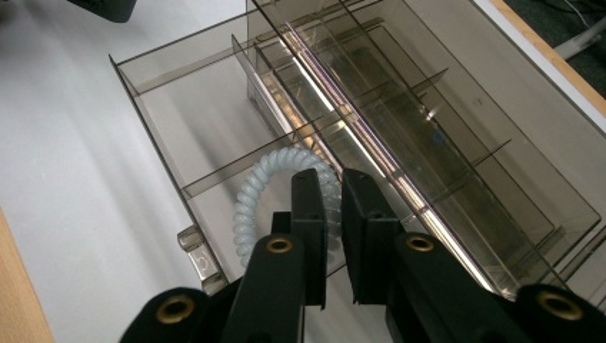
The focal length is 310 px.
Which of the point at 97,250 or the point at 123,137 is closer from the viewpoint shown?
the point at 97,250

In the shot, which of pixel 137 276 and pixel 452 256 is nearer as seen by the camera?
pixel 452 256

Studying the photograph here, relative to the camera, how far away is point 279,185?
0.25 metres

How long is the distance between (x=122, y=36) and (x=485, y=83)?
30.3cm

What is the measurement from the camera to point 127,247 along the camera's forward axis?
215 millimetres

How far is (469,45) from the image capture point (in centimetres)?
22.1

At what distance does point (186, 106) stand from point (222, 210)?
0.10 m

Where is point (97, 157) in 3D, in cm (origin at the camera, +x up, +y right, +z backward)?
(1.0, -15.5, -23.3)

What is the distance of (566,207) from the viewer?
0.21m

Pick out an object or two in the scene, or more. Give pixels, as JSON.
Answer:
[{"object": "hair tie", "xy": [250, 196]}, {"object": "drawer wall", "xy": [153, 143]}]

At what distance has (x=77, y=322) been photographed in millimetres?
196

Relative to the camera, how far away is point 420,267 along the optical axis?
62 millimetres

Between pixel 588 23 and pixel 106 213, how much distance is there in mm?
1963

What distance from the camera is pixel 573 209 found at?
8.34 inches

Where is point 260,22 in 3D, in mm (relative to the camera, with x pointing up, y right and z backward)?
(87, -24, -180)

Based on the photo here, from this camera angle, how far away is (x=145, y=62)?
16.3cm

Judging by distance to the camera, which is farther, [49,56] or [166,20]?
[166,20]

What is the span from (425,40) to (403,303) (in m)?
0.23
